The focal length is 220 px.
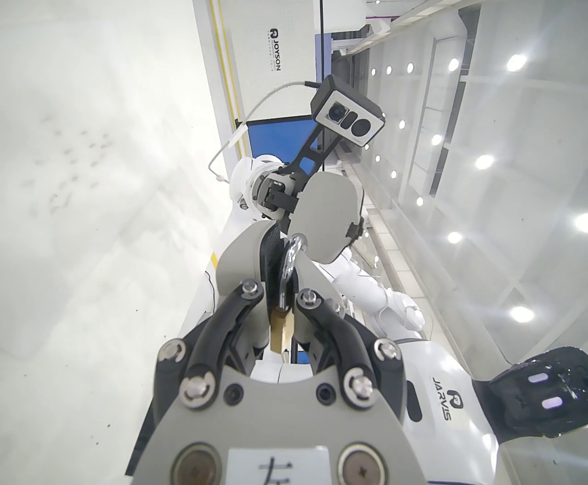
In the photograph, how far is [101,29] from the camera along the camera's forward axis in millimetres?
214

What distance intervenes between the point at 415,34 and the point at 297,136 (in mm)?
4408

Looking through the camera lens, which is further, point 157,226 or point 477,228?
point 477,228

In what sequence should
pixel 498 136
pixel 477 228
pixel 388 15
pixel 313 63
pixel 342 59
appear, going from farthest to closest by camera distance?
pixel 342 59 → pixel 388 15 → pixel 477 228 → pixel 498 136 → pixel 313 63

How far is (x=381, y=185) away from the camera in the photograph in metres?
6.569

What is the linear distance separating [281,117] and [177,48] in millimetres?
2691

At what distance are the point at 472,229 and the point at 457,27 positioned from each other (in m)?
3.640

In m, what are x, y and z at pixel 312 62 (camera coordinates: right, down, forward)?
(0.291, -2.007, 2.369)

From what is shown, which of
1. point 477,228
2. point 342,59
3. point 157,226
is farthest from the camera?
point 342,59

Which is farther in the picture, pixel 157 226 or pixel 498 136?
pixel 498 136

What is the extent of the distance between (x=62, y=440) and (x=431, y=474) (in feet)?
1.726

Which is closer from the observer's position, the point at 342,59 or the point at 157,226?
the point at 157,226

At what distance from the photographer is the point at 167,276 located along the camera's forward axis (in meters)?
0.359

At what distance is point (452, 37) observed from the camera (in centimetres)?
360.7

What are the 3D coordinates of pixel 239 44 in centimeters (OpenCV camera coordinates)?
(-52.2, -222.3, 235.6)

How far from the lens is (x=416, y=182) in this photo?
5219mm

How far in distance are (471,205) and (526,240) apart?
3.653ft

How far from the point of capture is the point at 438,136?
14.519 ft

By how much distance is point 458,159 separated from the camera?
4.091 metres

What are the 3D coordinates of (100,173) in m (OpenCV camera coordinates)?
(-0.200, -0.075, 0.227)

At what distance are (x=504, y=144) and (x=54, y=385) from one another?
5079 mm

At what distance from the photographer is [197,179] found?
462mm

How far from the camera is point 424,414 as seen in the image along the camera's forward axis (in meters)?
0.371
